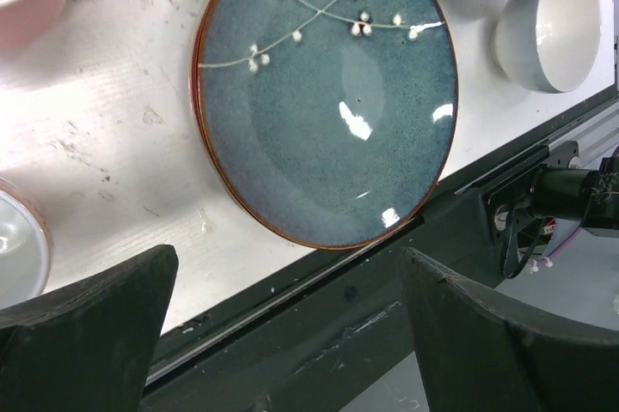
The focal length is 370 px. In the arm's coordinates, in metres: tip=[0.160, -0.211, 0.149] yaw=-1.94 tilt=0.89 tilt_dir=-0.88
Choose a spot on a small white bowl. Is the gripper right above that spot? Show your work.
Small white bowl: at (552, 45)
Where the gripper would land: (194, 209)
Error right in the image ~ 0.348 m
Error up in the image ~ 0.151 m
Image right, in the arm's axes = (cos(yaw), sin(yaw)) = (cos(-1.94), sin(-1.94)) = (-0.361, -0.933)
Image up, in the arm's axes = (-sin(yaw), cos(yaw)) = (0.933, -0.361)
Move = error right * image right + error up * image up = 0.348 * (-0.361, -0.933) + 0.151 * (0.933, -0.361) = (0.015, -0.379) m
New position = tip + move = (0.160, -0.211) + (0.015, -0.379) = (0.175, -0.590) m
Length of the move = sqrt(0.015**2 + (-0.379)**2) = 0.379 m
Lined up (within 0.02 m)? 0.379 >= 0.02, so no
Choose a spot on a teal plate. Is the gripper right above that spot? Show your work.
Teal plate: at (324, 76)
Where the gripper would land: (194, 209)
Error right in the image ~ 0.084 m
Error up in the image ~ 0.095 m
Image right, in the arm's axes = (cos(yaw), sin(yaw)) = (cos(-1.94), sin(-1.94)) = (-0.361, -0.933)
Image up, in the arm's axes = (-sin(yaw), cos(yaw)) = (0.933, -0.361)
Move = error right * image right + error up * image up = 0.084 * (-0.361, -0.933) + 0.095 * (0.933, -0.361) = (0.058, -0.113) m
New position = tip + move = (0.160, -0.211) + (0.058, -0.113) = (0.218, -0.324) m
Length of the move = sqrt(0.058**2 + (-0.113)**2) = 0.127 m
Lined up (within 0.02 m)? 0.127 >= 0.02, so no
